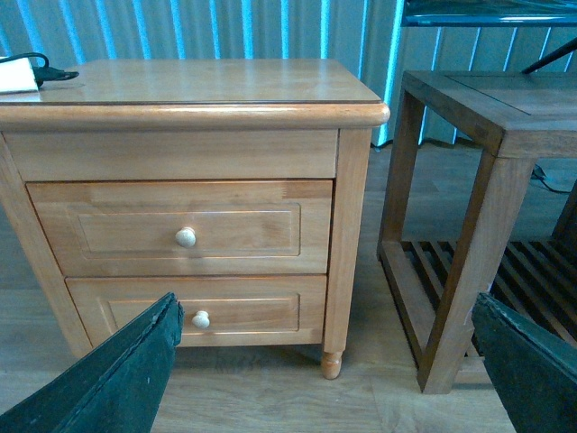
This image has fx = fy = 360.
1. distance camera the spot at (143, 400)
Approx. 3.1 in
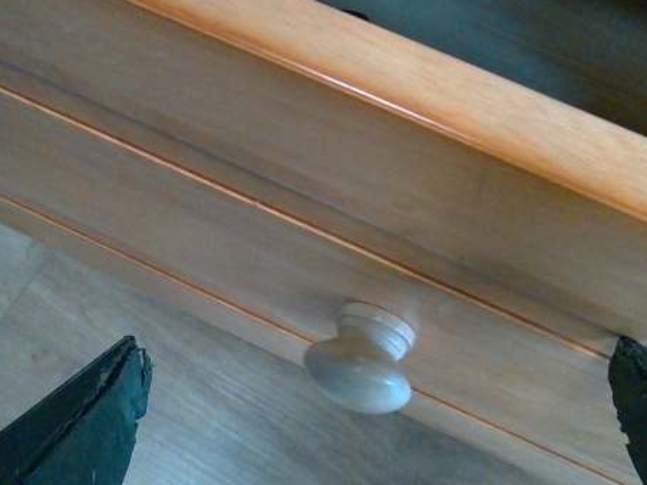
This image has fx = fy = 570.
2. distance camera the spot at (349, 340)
Approx. 4.6 in
